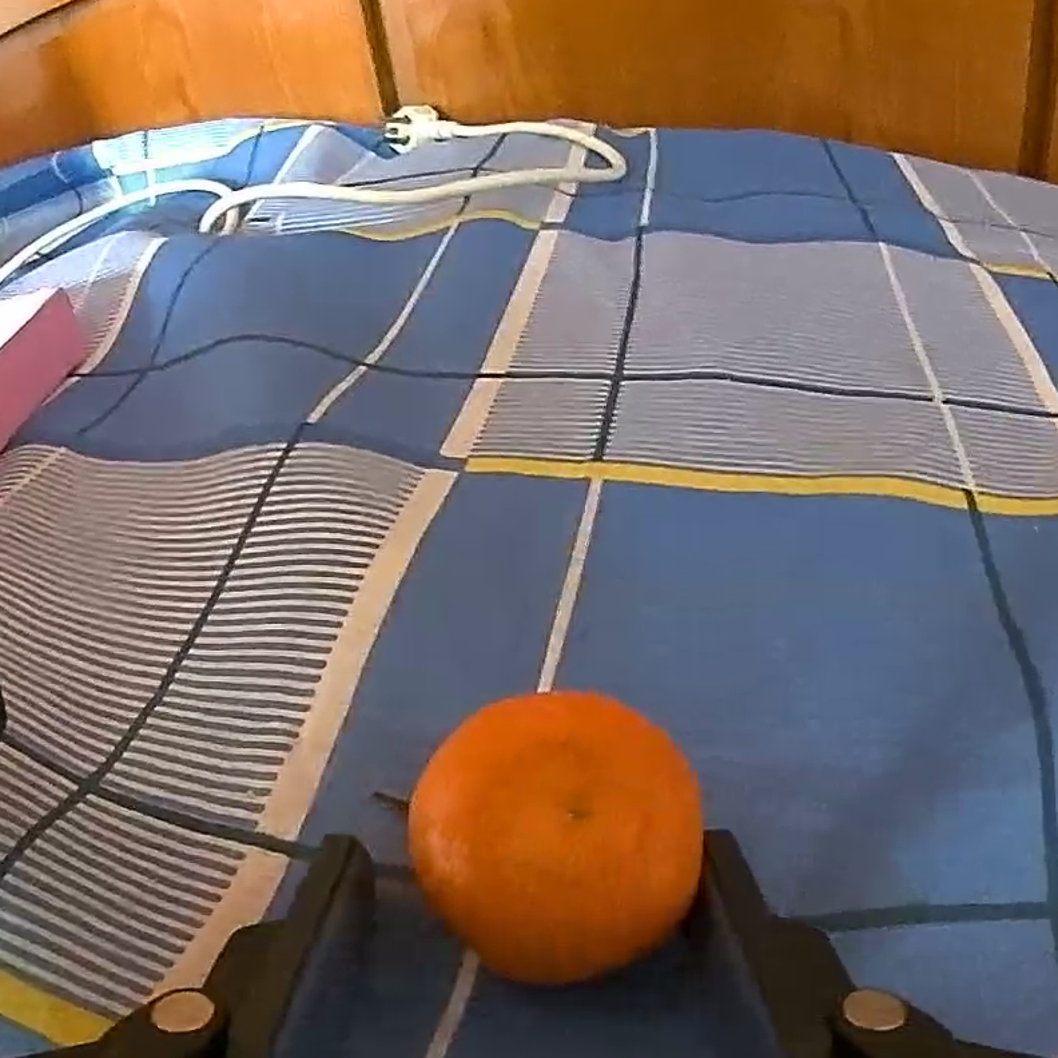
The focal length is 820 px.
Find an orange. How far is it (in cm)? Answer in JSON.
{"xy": [553, 819], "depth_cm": 9.9}
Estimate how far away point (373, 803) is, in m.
0.137
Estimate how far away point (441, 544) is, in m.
0.183
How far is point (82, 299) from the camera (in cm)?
31.1
